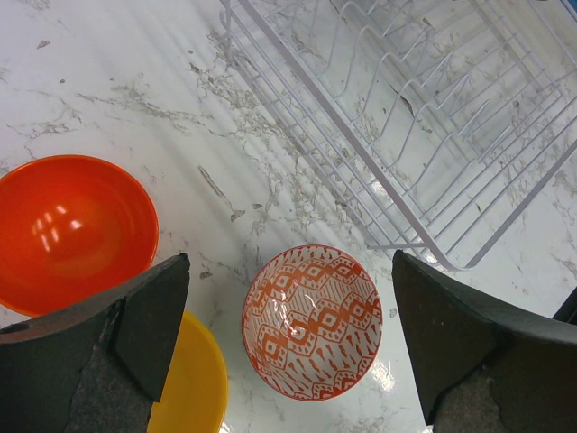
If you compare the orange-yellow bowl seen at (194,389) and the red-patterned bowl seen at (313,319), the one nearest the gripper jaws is the orange-yellow bowl.
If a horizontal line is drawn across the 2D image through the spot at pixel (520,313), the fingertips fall above it.
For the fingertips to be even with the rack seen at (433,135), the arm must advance 0.261 m.
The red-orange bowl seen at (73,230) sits 0.266 m from the camera.
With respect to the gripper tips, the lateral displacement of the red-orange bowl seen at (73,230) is 0.165 m left.
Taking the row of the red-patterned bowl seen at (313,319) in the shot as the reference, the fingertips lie above it.
